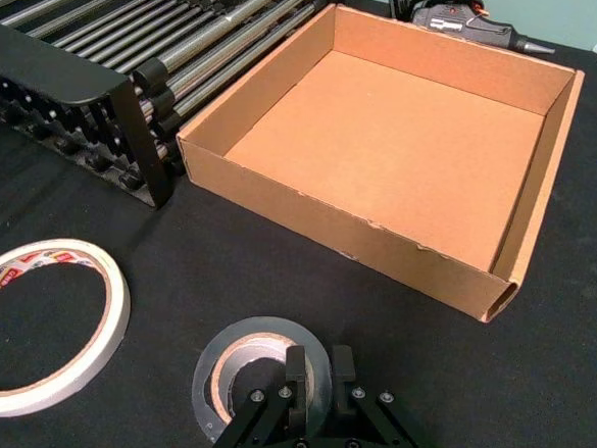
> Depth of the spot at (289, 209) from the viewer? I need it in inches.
Roughly 9.0 inches.
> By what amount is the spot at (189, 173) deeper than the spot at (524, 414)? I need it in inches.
3.3 inches.
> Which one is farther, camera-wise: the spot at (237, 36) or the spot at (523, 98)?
That would be the spot at (523, 98).
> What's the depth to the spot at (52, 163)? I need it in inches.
It's roughly 11.2 inches from the lens.
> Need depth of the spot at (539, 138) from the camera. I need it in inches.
Roughly 11.6 inches from the viewpoint.
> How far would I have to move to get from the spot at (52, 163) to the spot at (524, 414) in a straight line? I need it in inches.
Roughly 12.7 inches in a straight line.
